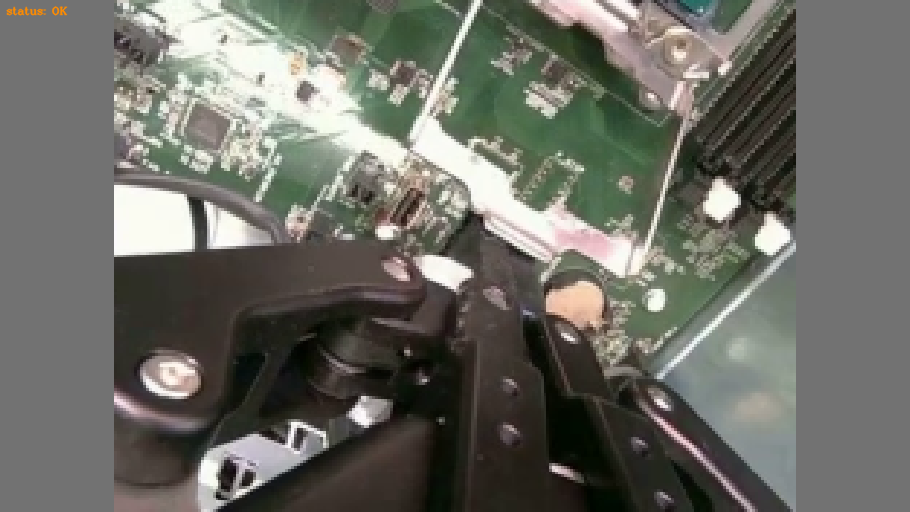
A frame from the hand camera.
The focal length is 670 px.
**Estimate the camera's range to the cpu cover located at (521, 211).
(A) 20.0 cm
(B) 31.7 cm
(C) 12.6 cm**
(A) 20.0 cm

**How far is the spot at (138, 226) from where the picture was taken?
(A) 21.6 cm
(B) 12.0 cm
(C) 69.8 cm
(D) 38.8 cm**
(A) 21.6 cm

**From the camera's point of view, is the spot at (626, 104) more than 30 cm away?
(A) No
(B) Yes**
(A) No

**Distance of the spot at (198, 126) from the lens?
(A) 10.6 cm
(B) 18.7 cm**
(B) 18.7 cm

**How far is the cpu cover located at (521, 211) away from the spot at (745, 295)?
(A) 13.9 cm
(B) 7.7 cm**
(B) 7.7 cm

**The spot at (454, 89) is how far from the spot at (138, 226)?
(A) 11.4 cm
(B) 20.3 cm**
(A) 11.4 cm

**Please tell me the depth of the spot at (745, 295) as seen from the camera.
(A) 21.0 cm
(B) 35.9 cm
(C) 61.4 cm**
(A) 21.0 cm

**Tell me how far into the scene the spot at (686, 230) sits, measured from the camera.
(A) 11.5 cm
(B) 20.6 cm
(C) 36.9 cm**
(B) 20.6 cm

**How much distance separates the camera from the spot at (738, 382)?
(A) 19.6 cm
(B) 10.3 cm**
(A) 19.6 cm

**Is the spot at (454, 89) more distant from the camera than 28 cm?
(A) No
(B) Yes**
(A) No

